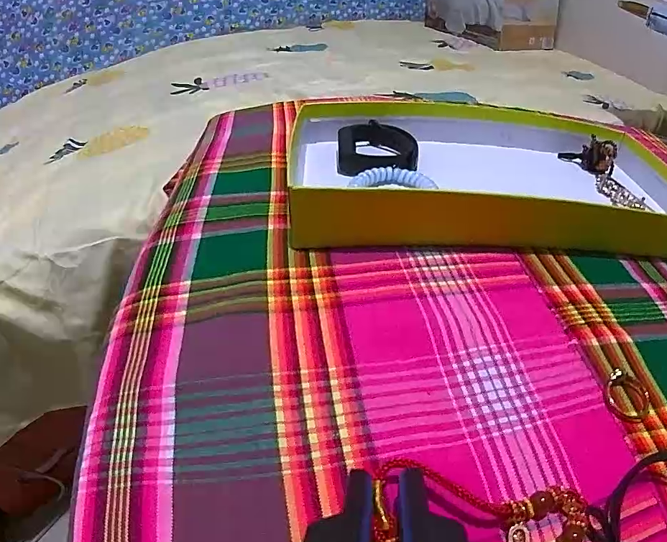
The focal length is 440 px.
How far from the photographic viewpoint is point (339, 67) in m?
0.889

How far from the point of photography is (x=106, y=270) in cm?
40.9

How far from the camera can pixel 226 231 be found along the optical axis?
0.238 metres

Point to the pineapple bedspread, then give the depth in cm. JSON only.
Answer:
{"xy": [30, 218], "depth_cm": 42.1}

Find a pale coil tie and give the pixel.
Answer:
(393, 177)

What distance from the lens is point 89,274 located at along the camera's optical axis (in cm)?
40.1

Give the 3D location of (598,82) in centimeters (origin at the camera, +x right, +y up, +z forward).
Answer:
(74.9, 61.3, 106.9)

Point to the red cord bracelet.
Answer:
[540,524]

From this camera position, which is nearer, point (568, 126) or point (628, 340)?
point (628, 340)

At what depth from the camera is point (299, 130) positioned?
11.82 inches

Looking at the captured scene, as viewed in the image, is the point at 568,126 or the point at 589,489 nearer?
the point at 589,489

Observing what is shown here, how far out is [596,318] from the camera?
7.11 inches

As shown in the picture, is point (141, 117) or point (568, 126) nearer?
point (568, 126)

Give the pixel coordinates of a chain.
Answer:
(623,193)

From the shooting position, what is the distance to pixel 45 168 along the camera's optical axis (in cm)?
54.8

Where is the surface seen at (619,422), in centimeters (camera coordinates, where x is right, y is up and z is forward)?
(11.0, -5.4, 13.6)

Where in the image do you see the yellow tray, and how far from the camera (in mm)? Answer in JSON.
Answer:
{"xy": [497, 229], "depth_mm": 215}

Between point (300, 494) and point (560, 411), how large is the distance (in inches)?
3.90

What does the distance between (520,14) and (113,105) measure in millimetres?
1243

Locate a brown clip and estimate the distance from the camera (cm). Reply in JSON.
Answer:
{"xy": [598, 154], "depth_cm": 30.1}

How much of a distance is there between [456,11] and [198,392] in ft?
5.362

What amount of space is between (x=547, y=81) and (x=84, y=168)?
98.2 cm

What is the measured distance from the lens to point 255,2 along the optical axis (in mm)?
1218
